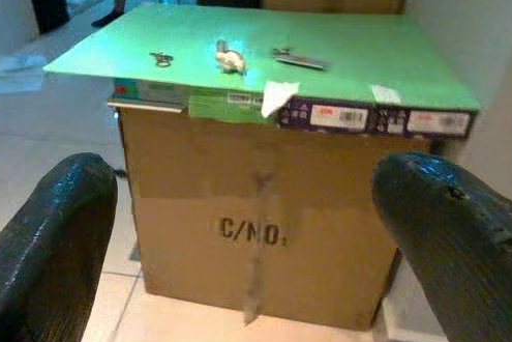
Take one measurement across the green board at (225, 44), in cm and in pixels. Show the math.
Physical size ≈ 61.9 cm
Opposite edges: (93, 33), (449, 65)
Size in pixels = √((449 − 93)² + (65 − 33)²) = 357 px
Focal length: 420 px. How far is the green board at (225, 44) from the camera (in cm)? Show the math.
Depth = focal length × physical size ÷ size in pixels = 420 × 61.9 ÷ 357 = 72.8 cm
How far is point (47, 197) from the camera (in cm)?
7.6
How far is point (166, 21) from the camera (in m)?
0.86
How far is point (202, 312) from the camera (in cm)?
91.8
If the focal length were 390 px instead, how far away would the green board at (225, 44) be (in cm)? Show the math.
Depth = focal length × physical size ÷ size in pixels = 390 × 61.9 ÷ 357 = 67.6 cm
